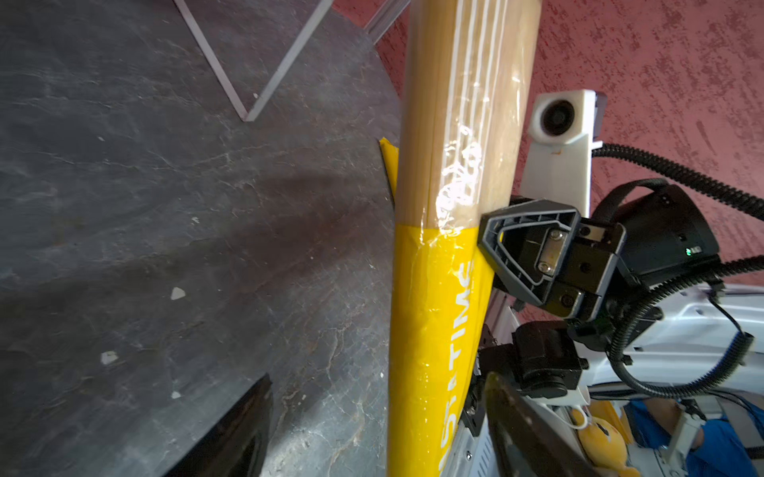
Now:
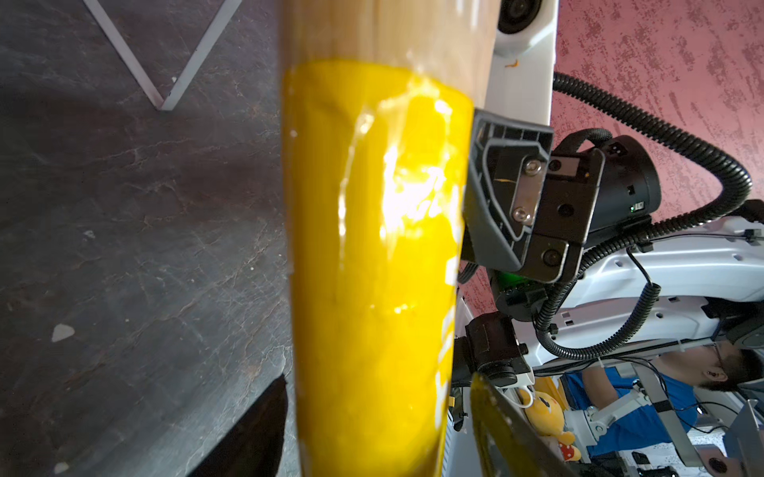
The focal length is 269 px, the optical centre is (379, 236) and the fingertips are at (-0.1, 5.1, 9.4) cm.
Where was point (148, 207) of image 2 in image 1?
[235, 200]
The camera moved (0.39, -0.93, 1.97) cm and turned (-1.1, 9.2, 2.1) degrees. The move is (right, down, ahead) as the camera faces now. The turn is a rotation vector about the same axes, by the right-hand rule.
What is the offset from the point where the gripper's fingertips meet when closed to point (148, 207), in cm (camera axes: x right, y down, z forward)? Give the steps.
In image 1: (235, 200)
Lens distortion: small
Without the rotation = (235, 200) rotated by (1.1, -9.2, -2.1) degrees = (172, 197)
Parallax in x = 172 - 148 = 24 px
Pixels from centre = 172 - 379 = -207 px
Depth = (focal length * move right - pixels from centre * move ahead) / parallax = (269 * 0.39 - (-207) * 1.97) / 24 = (104.91 - (-407.79)) / 24 = 512.7 / 24 = 21.4 cm
Right of the camera = (x - centre x) * depth / focal length = (148 - 379) * 21.4 / 269 = -18.4 cm
Down from the camera = (y - centre y) * depth / focal length = (207 - 236) * 21.4 / 269 = -2.3 cm
From the fingertips = (right, down, depth) - fingertips = (-18.4, -2.3, 21.4) - (-0.1, 5.1, 9.4) = (-18.3, -7.4, 12.0) cm
Between the fingers? no
